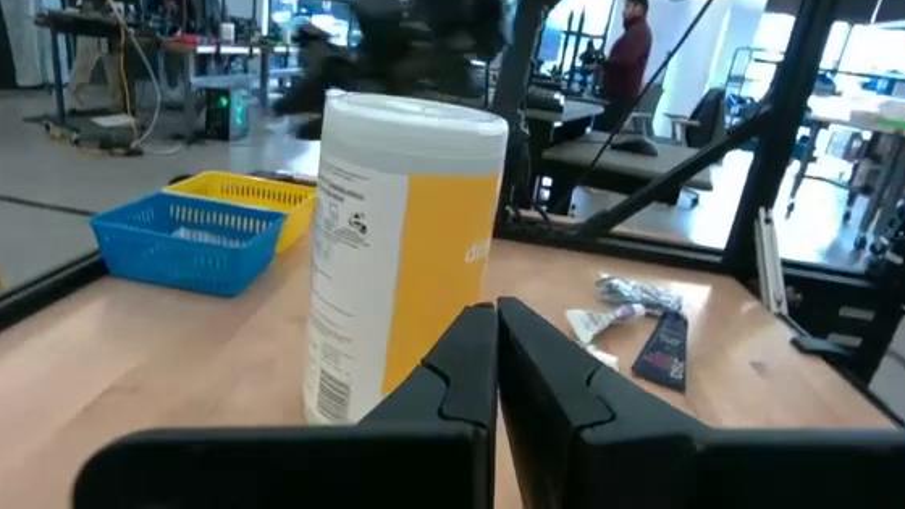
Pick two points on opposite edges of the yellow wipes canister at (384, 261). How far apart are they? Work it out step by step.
True span ≈ 9.9 cm
Opposite edges: (314, 255), (484, 270)
Apparent span = √((484 - 314)² + (270 - 255)²) = 171 px
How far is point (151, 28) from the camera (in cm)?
376.7
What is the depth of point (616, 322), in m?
0.547
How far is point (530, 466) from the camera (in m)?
0.079
